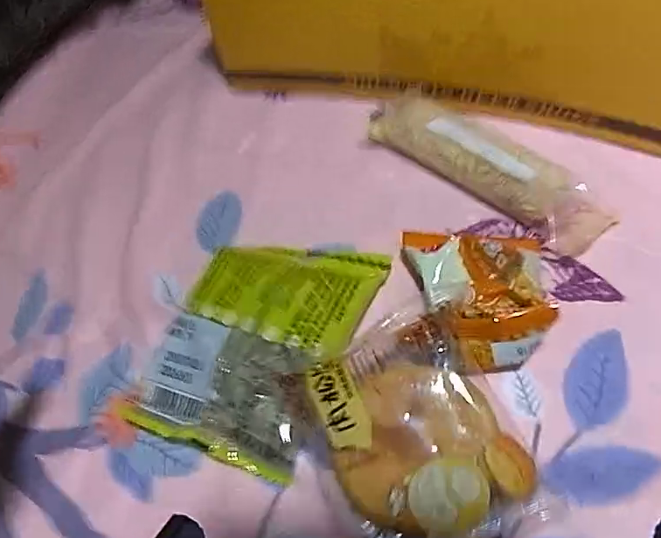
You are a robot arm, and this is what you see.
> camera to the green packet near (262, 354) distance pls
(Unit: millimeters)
Roughly 200 millimeters.
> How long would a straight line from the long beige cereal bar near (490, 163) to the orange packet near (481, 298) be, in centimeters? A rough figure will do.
Roughly 7 centimeters.
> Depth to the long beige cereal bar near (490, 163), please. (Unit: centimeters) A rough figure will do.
Roughly 23 centimeters.
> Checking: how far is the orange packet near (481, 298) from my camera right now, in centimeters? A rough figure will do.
Roughly 19 centimeters.
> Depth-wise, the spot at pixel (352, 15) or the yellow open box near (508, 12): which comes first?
The yellow open box near (508, 12).
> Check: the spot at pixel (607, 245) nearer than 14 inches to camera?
Yes.
